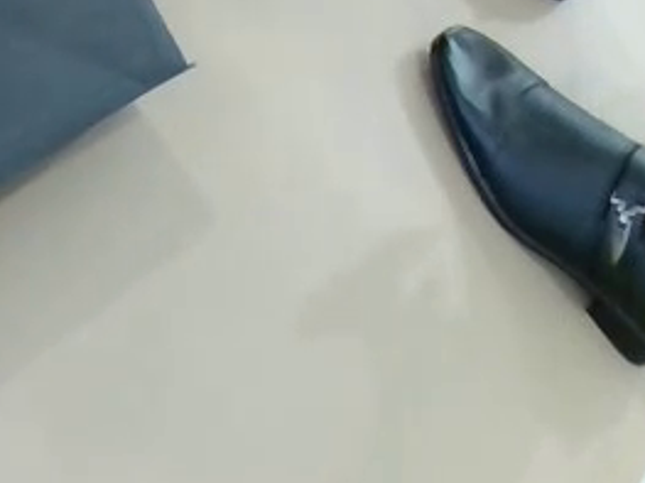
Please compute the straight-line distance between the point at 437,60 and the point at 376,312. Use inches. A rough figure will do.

7 inches

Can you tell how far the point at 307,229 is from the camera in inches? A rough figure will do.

19 inches

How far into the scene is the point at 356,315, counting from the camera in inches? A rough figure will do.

19 inches

